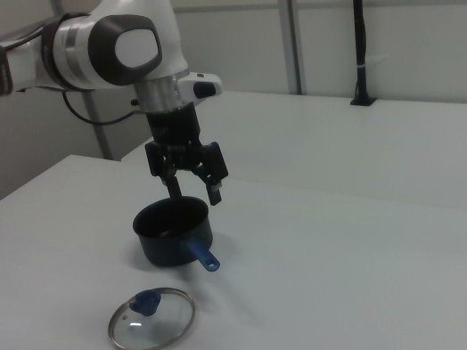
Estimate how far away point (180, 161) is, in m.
0.860
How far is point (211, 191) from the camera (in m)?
0.872
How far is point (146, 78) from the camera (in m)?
0.796
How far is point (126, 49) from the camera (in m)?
0.699
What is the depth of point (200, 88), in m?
0.809
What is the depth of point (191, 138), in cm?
83.9
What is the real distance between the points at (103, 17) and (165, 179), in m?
0.295
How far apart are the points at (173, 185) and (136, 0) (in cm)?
31.1
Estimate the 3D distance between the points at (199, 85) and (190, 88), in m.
0.014
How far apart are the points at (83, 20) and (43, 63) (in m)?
0.085
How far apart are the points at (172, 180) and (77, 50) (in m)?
0.289
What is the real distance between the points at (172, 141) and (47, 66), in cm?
19.8
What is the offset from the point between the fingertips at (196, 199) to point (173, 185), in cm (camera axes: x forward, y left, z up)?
1.2, 4.2, 2.5
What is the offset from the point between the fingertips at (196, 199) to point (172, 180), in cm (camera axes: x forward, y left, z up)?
0.9, 4.3, 3.4
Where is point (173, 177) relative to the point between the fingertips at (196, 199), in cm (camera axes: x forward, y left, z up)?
1.1, 4.2, 3.8
